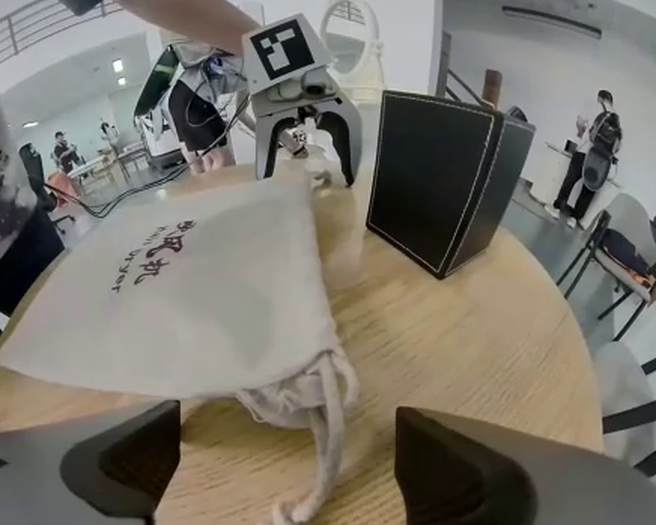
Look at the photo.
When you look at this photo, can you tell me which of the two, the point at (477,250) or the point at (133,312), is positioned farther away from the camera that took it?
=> the point at (477,250)
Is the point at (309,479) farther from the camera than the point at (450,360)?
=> no
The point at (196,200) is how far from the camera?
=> around 24.5 centimeters
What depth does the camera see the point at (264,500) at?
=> around 6.2 centimeters
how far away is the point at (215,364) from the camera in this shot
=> around 9.6 centimeters
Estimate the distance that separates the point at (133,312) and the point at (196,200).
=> around 16.8 centimeters
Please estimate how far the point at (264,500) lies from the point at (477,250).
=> around 23.1 centimeters
